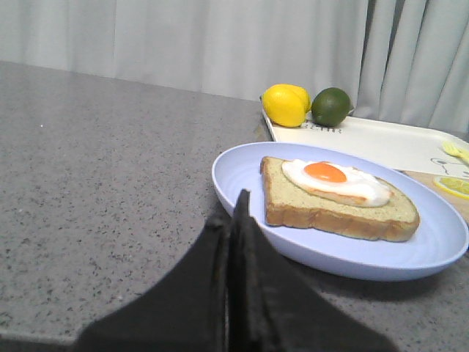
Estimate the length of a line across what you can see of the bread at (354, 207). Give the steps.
Real span: about 13.7 cm
Edges: (264, 189), (419, 220)
Apparent span = sqrt((419 - 264)^2 + (220 - 189)^2) = 158 px
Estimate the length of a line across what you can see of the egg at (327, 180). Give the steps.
Real span: about 10.1 cm
Edges: (283, 172), (391, 193)
Apparent span = sqrt((391 - 283)^2 + (193 - 172)^2) = 110 px
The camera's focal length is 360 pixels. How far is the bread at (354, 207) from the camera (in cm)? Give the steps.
Depth = focal length * real span / apparent span = 360 * 13.7 / 158 = 31.2 cm
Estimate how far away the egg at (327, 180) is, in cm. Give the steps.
Depth = focal length * real span / apparent span = 360 * 10.1 / 110 = 33.1 cm
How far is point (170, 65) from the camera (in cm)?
75.0
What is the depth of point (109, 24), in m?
0.714
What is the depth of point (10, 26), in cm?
72.1
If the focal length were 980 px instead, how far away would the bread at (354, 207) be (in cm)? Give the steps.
Depth = focal length * real span / apparent span = 980 * 13.7 / 158 = 85.0 cm
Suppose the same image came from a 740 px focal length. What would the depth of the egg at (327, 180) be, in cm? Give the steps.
Depth = focal length * real span / apparent span = 740 * 10.1 / 110 = 67.9 cm
